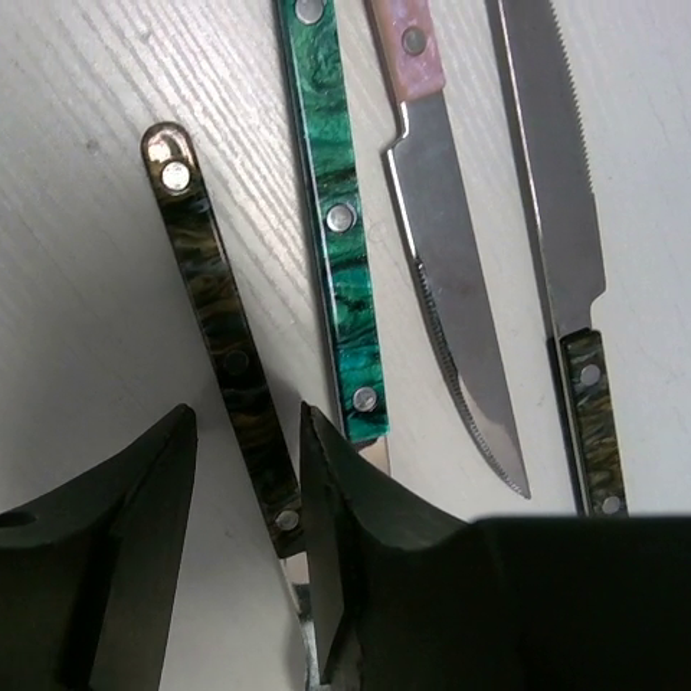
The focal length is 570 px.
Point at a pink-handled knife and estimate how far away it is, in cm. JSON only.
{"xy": [423, 172], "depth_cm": 14.2}
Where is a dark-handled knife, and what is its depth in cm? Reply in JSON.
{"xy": [546, 125], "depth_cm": 14.5}
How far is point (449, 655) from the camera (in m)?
0.041
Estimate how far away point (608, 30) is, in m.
0.142
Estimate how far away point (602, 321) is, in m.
0.165
